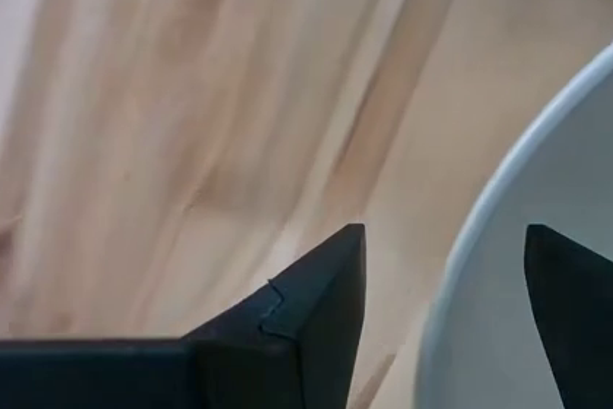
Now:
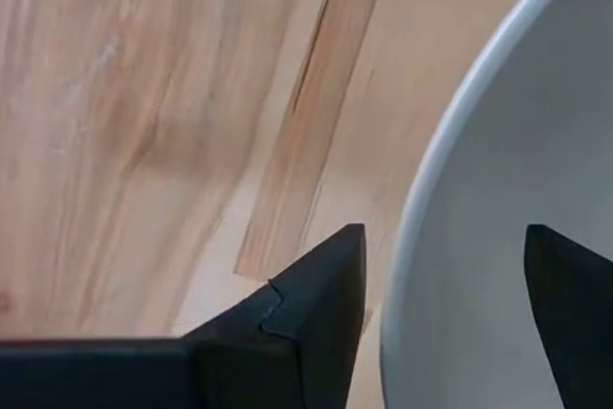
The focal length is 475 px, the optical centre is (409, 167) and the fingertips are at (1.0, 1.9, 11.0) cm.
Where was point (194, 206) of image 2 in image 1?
[242, 246]
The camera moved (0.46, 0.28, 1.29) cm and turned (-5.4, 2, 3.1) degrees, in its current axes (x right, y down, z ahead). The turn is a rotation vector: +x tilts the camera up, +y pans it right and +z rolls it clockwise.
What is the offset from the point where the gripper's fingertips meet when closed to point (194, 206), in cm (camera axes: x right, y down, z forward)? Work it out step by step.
In image 1: (242, 246)
Lens distortion: small
Corrected for the turn = (242, 246) rotated by (5.4, -2, -3.1) degrees = (229, 211)
Disparity in x = 229 − 194 = 35 px
Pixels from centre = 229 − 409 = -180 px
Depth = (focal length × move right − pixels from centre × move ahead) / disparity = (475 × 0.46 − (-180) × 1.29) / 35 = (218.5 − (-232.2)) / 35 = 450.7 / 35 = 12.9 cm
Right of the camera = (x − centre x) × depth / focal length = (194 − 409) × 12.9 / 475 = -5.8 cm
Down from the camera = (y − centre y) × depth / focal length = (206 − 167) × 12.9 / 475 = 1.1 cm
Offset = (right, down, depth) − fingertips = (-5.8, 1.1, 12.9) − (1.0, 1.9, 11.0) = (-6.8, -0.8, 1.9) cm
Between the fingers? no
